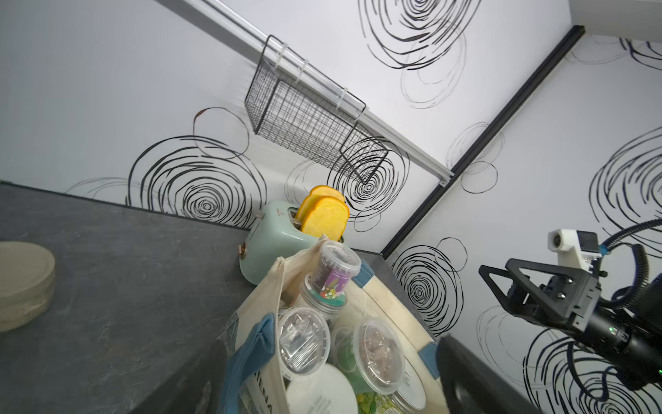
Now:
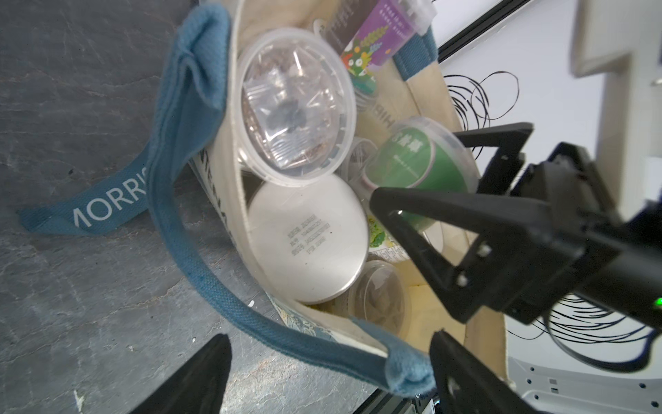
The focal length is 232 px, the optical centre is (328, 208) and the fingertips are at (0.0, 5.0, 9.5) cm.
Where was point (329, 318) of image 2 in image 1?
out of view
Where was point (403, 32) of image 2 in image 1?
[346, 277]
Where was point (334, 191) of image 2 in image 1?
[329, 375]
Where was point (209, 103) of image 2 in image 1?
[268, 351]
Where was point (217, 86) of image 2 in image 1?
[271, 343]
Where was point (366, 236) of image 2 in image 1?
[356, 404]
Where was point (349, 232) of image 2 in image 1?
[344, 403]
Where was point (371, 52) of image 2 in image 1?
[334, 288]
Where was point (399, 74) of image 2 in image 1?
[357, 285]
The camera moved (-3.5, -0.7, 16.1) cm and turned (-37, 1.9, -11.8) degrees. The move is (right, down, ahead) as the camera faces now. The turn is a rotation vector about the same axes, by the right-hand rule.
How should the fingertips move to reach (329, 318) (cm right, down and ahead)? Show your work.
Same point in image 1: out of view, so can't triangulate
Estimated depth ≈ 12.2 cm
Right of the camera ≈ 0.0 cm
Down from the camera ≈ 5.4 cm
From the fingertips = (right, down, depth) − fingertips = (0.0, 5.4, 12.2) − (0.0, 5.0, 9.5) = (0.0, 0.4, 2.7) cm
Would the fingertips close on that exact spot? no
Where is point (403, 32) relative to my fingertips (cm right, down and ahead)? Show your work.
Same point in image 1: (346, 277)
Lens distortion: small, but non-square pixels can throw off triangulation
Estimated depth ≈ 16.2 cm
Right of the camera ≈ 5.2 cm
Down from the camera ≈ -11.6 cm
From the fingertips = (right, down, depth) − fingertips = (5.2, -11.6, 16.2) − (0.0, 5.0, 9.5) = (5.2, -16.6, 6.7) cm
Would the fingertips close on that exact spot? no
